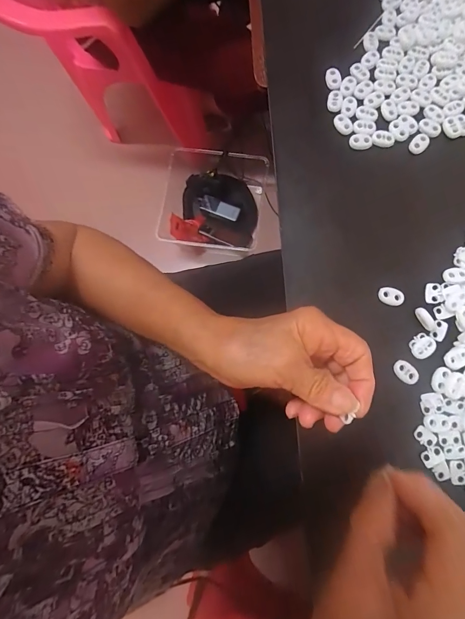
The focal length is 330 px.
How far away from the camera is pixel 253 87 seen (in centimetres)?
82.3

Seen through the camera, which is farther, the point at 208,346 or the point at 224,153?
the point at 224,153

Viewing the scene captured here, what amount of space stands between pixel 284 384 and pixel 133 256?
19.5cm

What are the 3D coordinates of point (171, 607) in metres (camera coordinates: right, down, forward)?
(-0.142, 0.795, 1.000)

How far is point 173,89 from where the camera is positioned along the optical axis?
0.88m

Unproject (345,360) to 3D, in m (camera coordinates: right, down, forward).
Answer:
(0.081, 0.033, 0.219)

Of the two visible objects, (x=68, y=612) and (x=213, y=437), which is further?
(x=213, y=437)

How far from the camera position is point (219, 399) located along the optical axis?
403mm

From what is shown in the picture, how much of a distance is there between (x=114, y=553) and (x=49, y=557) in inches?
1.77

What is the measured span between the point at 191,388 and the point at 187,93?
0.86 m

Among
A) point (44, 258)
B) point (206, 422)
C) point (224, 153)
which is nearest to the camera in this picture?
point (44, 258)

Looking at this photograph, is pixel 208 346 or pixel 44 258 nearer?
pixel 208 346

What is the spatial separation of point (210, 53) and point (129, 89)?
11.81 inches

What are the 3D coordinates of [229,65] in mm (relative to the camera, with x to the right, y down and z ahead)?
(4, -624, 788)

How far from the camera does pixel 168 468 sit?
0.32 m

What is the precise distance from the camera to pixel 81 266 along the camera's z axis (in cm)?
30.8

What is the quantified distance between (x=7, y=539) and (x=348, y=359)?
0.702ft

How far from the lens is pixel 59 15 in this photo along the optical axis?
2.322 feet

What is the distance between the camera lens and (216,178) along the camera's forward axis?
41.63 inches

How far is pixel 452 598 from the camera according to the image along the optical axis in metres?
0.15

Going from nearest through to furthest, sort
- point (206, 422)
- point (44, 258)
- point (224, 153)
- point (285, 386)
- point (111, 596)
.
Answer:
point (285, 386) < point (111, 596) < point (44, 258) < point (206, 422) < point (224, 153)

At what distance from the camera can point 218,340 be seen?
0.23 m

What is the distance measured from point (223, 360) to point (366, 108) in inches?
11.24
